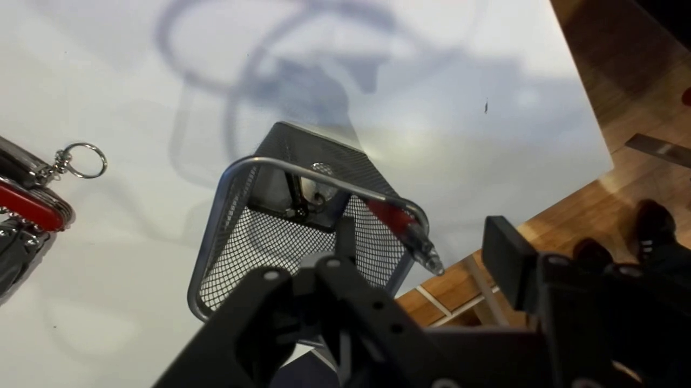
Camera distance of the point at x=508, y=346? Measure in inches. 3.6 in.
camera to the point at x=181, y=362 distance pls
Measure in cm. 8.4 cm.
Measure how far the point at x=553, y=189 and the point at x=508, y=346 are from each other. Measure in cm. 25.9 cm.
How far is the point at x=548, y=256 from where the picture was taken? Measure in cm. 12.7 cm.
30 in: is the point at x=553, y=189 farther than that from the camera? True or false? False.
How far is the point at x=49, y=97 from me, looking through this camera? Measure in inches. 9.8 in.
